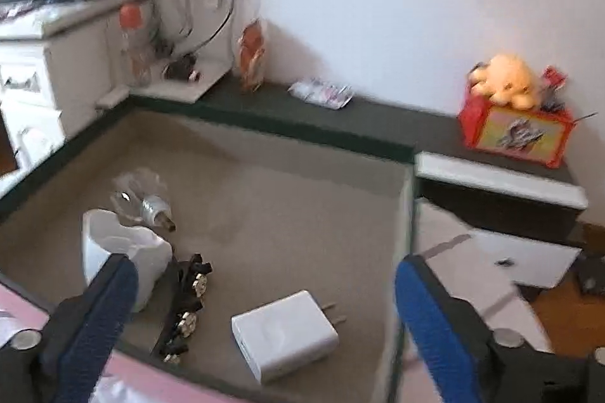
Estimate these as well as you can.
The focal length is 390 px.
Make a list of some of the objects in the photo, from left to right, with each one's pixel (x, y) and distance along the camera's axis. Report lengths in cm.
1. white ceramic cup: [104, 235], 22.1 cm
2. plastic bottle: [137, 51], 111.7 cm
3. white power adapter: [276, 339], 19.7 cm
4. orange plush toy: [506, 79], 88.9 cm
5. red box: [536, 135], 91.3 cm

